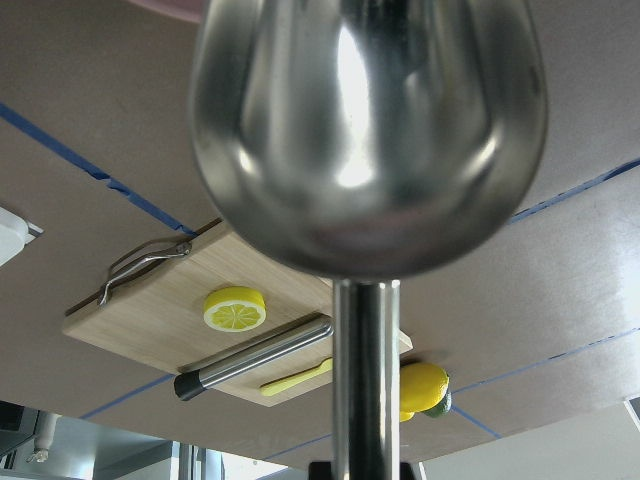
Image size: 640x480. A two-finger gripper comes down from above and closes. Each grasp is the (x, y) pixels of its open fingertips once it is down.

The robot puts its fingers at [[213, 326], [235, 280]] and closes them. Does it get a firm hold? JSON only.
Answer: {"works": true}

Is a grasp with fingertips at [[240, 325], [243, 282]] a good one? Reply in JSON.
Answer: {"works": true}

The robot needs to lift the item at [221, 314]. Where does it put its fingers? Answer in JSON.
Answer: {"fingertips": [[193, 307], [275, 303]]}

